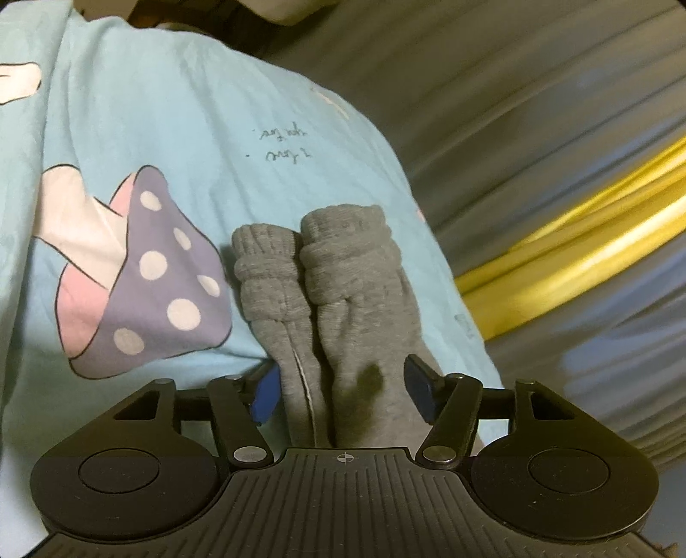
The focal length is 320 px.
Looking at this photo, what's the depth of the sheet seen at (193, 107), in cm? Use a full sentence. The sheet seen at (193, 107) appears at a camera distance of 25.1cm.
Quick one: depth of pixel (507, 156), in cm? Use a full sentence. Pixel (507, 156) appears at a camera distance of 103.3cm.
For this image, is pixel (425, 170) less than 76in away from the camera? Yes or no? yes
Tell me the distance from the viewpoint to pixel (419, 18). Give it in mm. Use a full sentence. From the viewpoint of this photo, pixel (419, 18) is 955mm away.
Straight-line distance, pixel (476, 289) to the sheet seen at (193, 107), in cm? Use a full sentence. Between pixel (476, 289) and the sheet seen at (193, 107), the distance is 125.4cm.
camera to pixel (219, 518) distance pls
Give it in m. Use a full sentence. Seen from the camera, pixel (219, 518) lies at a depth of 0.042m.
